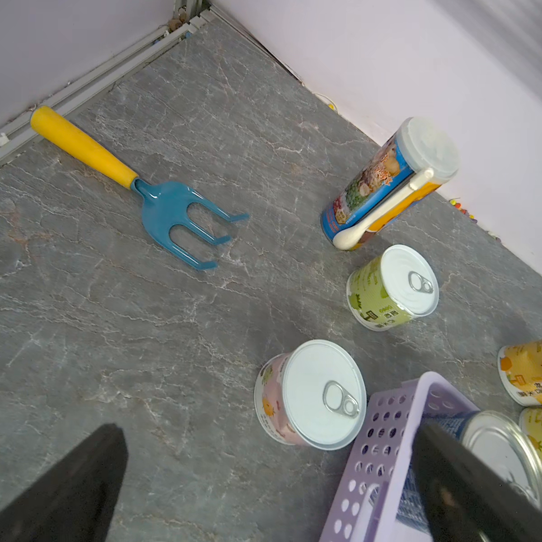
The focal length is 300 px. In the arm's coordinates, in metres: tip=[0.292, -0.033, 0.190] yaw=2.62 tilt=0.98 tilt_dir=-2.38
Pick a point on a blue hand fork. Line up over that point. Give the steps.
Blue hand fork: pixel (173, 215)
Going straight down, the gripper lands at: (176, 432)
Error right in the image ≈ -0.027 m
Error up in the image ≈ 0.182 m
Image right, in the arm's axes = (cos(yaw), sin(yaw)) = (cos(2.62), sin(2.62)) = (-0.867, 0.498)
Image up, in the arm's axes = (-sin(yaw), cos(yaw)) = (-0.498, -0.867)
Move = error right · image right + error up · image up = -0.027 · (-0.867, 0.498) + 0.182 · (-0.498, -0.867) = (-0.067, -0.171) m
New position = tip + move = (0.292, -0.033) + (-0.067, -0.171) = (0.225, -0.204) m
Distance to move = √((-0.067)² + (-0.171)²) = 0.184 m
Already lined up (within 0.02 m)? 0.184 ≥ 0.02, so no
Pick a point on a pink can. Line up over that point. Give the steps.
Pink can: pixel (315, 394)
Going straight down, the gripper lands at: (176, 432)
Error right in the image ≈ 0.093 m
Error up in the image ≈ 0.025 m
Image right, in the arm's axes = (cos(yaw), sin(yaw)) = (cos(2.62), sin(2.62)) = (-0.867, 0.498)
Image up, in the arm's axes = (-sin(yaw), cos(yaw)) = (-0.498, -0.867)
Move = error right · image right + error up · image up = 0.093 · (-0.867, 0.498) + 0.025 · (-0.498, -0.867) = (-0.093, 0.025) m
New position = tip + move = (0.292, -0.033) + (-0.093, 0.025) = (0.199, -0.008) m
Distance to move = √((-0.093)² + 0.025²) = 0.096 m
Already lined up (within 0.02 m)? 0.096 ≥ 0.02, so no
